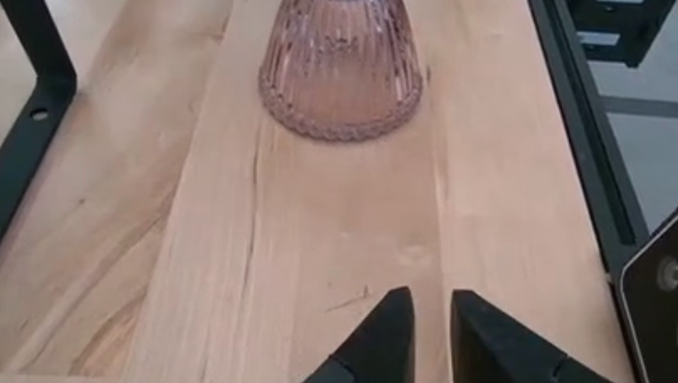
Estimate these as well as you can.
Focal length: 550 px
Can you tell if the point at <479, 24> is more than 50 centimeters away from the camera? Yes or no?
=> No.
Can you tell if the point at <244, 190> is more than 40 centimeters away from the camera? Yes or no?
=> No.
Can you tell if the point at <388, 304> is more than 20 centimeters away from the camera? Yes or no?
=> No.
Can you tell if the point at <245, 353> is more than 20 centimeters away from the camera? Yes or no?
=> No.
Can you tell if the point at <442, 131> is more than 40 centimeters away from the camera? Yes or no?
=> No.
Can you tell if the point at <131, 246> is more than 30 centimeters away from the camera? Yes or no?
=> No.
